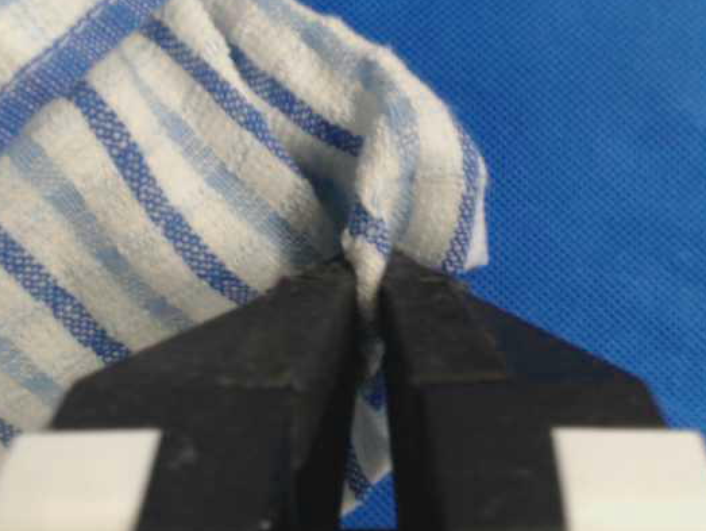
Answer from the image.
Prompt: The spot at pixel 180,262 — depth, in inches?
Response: ~5.6 inches

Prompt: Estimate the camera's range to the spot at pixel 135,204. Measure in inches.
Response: ~5.6 inches

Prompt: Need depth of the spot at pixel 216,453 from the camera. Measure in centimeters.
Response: ~7.1 centimeters

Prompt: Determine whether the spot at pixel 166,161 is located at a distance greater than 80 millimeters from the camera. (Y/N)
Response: Y

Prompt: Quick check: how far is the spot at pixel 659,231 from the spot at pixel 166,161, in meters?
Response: ~0.093 meters

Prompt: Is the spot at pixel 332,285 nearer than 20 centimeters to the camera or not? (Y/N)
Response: Y

